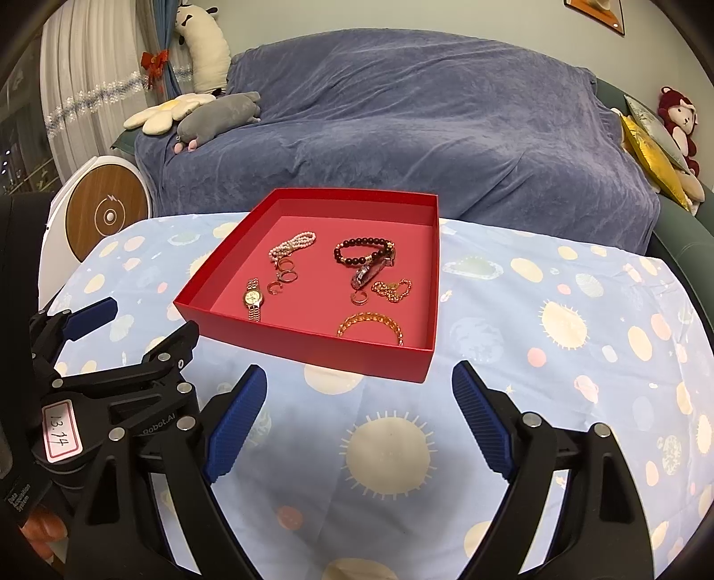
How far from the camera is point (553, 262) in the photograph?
31.1 cm

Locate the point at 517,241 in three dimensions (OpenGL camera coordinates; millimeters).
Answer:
(234, 70, -347)

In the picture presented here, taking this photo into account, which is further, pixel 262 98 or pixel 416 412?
pixel 262 98

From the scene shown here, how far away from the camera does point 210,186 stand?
35.75 inches

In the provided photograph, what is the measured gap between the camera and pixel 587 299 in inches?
10.14

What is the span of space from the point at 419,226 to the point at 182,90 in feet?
6.103

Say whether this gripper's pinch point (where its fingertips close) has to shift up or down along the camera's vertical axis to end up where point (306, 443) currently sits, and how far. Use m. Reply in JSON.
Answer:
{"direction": "down", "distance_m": 0.078}

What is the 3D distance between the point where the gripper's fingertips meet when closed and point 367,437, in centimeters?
9.0

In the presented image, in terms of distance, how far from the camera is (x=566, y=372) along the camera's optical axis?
197 millimetres

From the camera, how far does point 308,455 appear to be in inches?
6.80

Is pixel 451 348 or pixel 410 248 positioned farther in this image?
pixel 410 248

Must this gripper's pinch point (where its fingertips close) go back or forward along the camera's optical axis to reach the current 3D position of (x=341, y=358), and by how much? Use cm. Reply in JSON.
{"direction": "forward", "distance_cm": 8.0}

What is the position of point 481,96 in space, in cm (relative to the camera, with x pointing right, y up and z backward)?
(52.2, 81.5, -85.8)

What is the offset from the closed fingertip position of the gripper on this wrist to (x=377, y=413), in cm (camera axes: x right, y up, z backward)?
(1.4, -5.9, -6.7)

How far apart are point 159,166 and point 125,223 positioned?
0.980ft

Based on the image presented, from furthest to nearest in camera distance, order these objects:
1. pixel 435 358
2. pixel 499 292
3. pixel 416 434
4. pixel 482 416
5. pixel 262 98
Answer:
pixel 262 98
pixel 499 292
pixel 435 358
pixel 416 434
pixel 482 416

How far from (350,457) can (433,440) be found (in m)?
0.062

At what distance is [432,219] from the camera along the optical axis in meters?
0.363

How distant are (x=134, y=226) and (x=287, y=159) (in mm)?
531

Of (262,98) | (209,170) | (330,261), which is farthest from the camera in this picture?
(262,98)

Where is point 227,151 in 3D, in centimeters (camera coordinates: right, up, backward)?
(-48.2, 51.2, -84.8)

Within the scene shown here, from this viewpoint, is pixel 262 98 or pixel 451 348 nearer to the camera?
pixel 451 348

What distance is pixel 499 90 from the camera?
84.2 cm

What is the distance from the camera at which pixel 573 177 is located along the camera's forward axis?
0.623 m

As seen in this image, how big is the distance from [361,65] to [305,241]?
3.587 feet

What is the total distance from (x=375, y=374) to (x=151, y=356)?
0.542ft

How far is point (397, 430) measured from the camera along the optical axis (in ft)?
0.605
